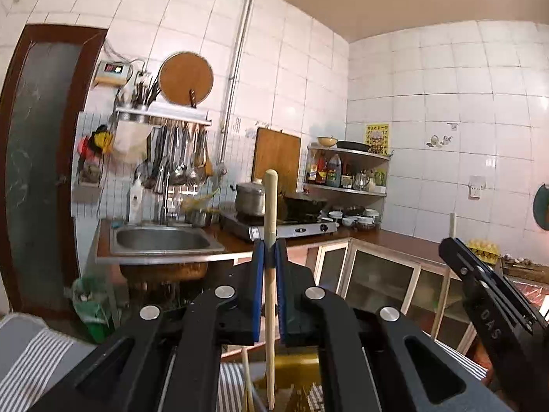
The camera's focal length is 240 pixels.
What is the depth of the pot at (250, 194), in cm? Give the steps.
Actual size ≈ 19.3 cm
Opposite edges: (246, 182), (254, 216)
Size in pixels = √((254 − 246)² + (216 − 182)²) = 35 px
Distance from the camera = focal length × actual size ÷ size in pixels = 240 × 19.3 ÷ 35 = 132.3 cm
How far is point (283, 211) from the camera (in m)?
1.633
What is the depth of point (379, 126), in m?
2.060
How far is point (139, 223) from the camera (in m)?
1.207
